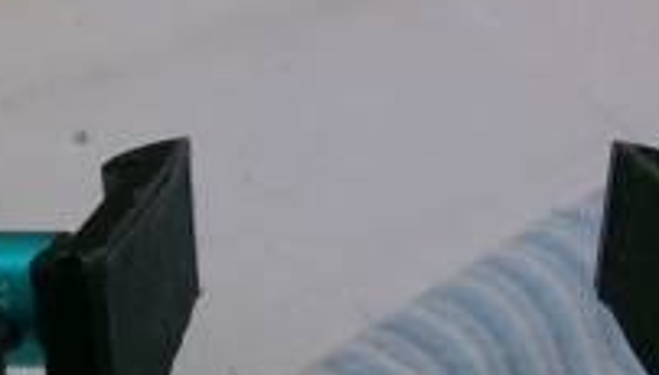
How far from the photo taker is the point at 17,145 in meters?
0.230

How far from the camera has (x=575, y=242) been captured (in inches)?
8.92

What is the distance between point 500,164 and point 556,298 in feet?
0.199

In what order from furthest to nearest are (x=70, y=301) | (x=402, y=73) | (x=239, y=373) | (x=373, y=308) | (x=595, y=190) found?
(x=402, y=73) → (x=595, y=190) → (x=373, y=308) → (x=239, y=373) → (x=70, y=301)

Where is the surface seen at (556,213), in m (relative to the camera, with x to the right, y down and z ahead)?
(0.077, 0.009, 0.240)

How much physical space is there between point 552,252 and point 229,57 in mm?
141

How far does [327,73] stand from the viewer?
27.9cm

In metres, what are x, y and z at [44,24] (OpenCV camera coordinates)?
(-0.111, -0.064, 0.272)

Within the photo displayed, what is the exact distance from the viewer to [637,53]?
0.322m

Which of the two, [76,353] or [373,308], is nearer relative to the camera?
[76,353]

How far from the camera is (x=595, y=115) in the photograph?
28.6cm

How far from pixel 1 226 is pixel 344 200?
0.346 ft

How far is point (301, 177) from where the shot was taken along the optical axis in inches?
9.42

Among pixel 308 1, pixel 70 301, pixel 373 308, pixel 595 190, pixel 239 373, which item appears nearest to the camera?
pixel 70 301

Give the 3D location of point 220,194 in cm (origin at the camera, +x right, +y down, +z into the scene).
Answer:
(-3.5, 0.2, 22.9)

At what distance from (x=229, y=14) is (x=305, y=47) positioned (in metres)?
0.036

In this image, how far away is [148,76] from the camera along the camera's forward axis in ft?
0.856

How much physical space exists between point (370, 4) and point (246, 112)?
0.094 m

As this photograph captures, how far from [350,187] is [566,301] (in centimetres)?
7.7

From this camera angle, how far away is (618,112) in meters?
0.290

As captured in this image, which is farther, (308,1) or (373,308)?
(308,1)

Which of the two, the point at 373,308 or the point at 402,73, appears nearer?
the point at 373,308

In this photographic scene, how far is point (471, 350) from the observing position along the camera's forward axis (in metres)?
0.199
